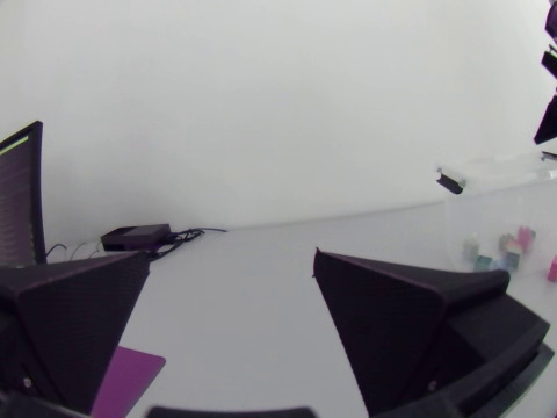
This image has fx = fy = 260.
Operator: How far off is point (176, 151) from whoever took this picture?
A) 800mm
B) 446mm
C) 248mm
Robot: A)
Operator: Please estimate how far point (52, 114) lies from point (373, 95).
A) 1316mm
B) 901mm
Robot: A)
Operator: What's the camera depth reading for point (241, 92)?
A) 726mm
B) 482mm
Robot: A)
